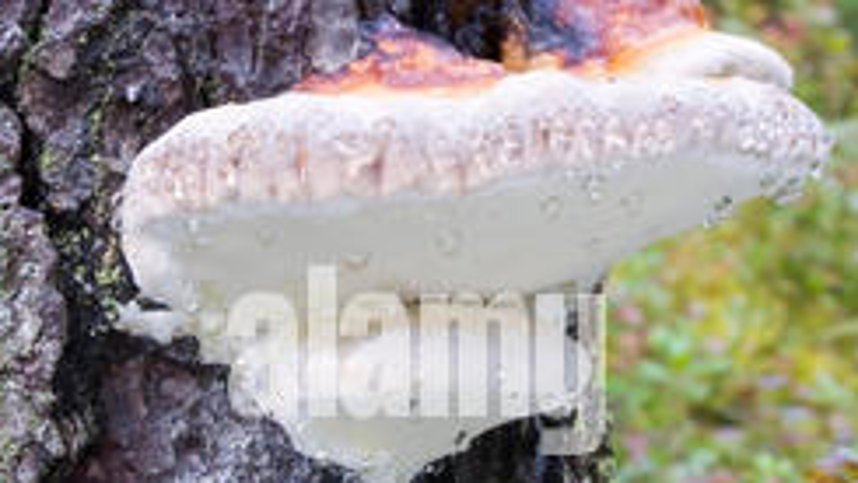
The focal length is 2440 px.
The polypore mushroom at column 453, row 204 is at a depth of 42.6cm.
At its longest, the polypore mushroom at column 453, row 204 measures roughly 12.6cm.
